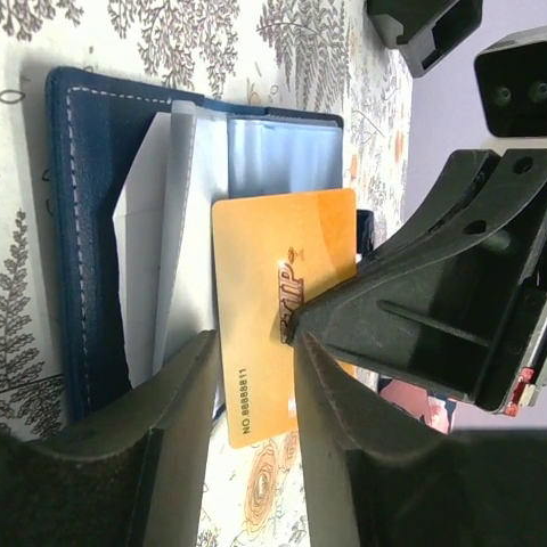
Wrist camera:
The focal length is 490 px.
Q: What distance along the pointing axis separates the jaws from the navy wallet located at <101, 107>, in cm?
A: 1.2 centimetres
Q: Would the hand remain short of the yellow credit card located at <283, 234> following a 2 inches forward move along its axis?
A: no
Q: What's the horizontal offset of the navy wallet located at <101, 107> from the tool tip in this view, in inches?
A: left 1.3 inches
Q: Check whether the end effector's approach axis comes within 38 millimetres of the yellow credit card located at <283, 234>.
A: yes
